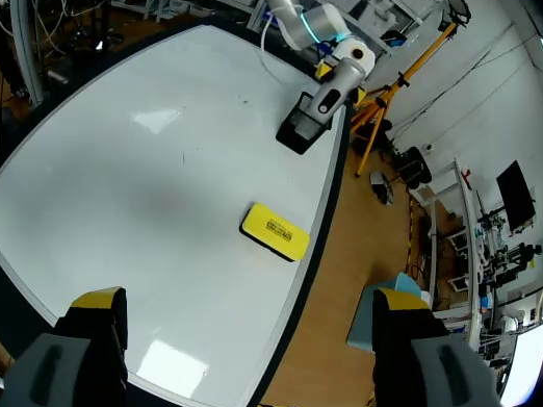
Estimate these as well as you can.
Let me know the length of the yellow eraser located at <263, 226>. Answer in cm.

Probably 11.2 centimeters.

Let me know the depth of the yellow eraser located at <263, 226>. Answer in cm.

Looks like 32.9 centimeters.

